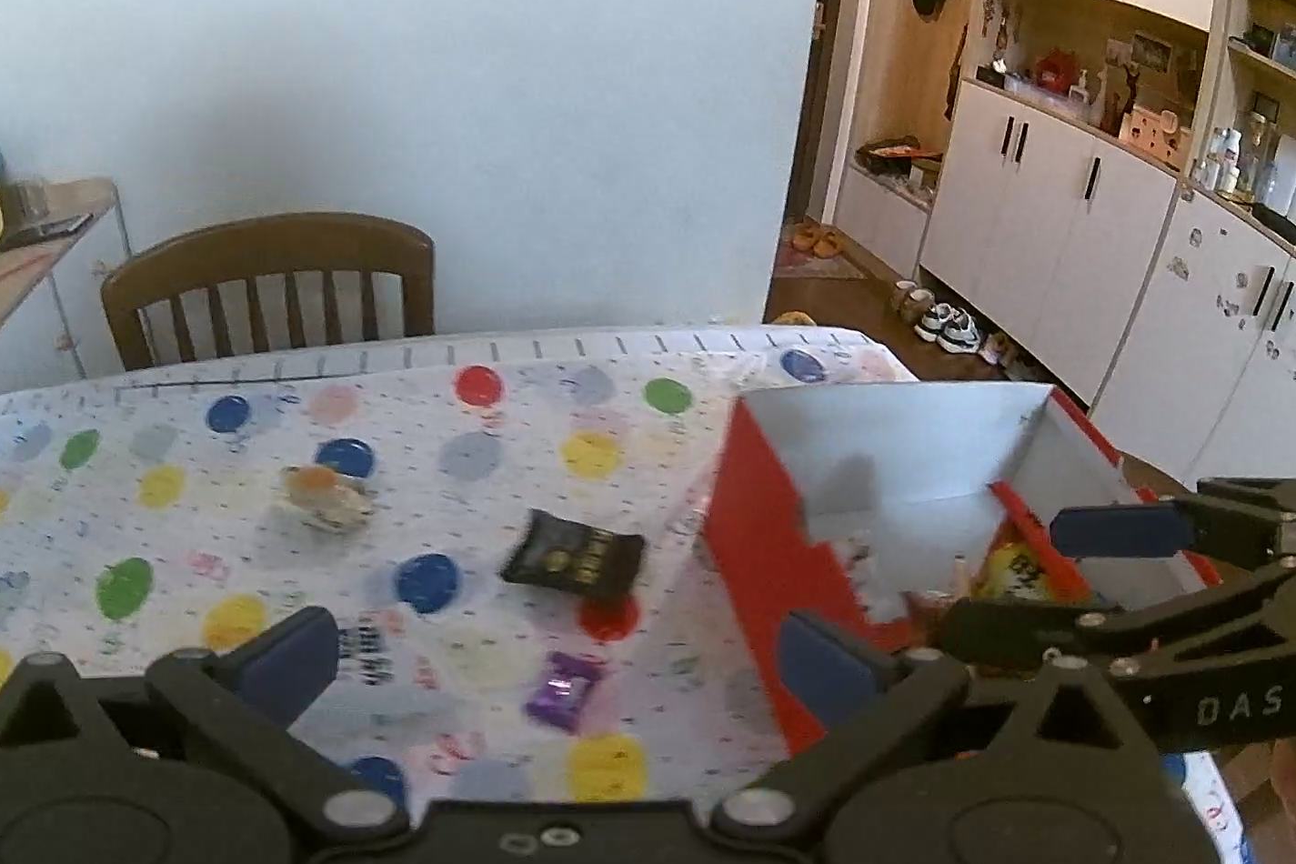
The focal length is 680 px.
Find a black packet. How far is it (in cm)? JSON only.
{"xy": [568, 557], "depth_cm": 38.5}
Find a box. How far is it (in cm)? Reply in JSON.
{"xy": [851, 498], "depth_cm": 44.6}
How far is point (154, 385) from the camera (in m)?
0.52
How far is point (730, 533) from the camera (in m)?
0.39
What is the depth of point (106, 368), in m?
0.91
